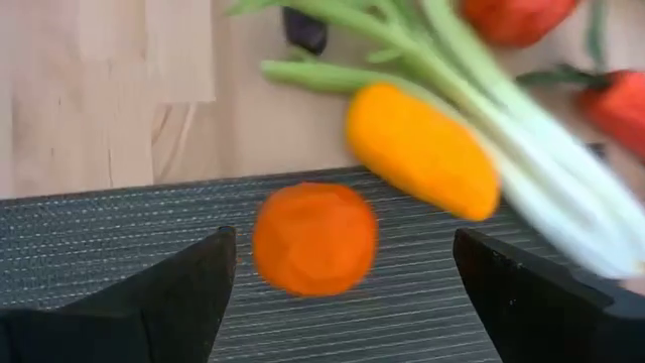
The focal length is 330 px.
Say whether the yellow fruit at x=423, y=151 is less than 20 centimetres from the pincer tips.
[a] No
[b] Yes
b
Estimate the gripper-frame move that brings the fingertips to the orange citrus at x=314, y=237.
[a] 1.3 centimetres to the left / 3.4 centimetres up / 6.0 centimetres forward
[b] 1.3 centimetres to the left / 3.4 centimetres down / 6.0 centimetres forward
b
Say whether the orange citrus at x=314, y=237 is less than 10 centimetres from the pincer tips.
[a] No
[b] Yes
b
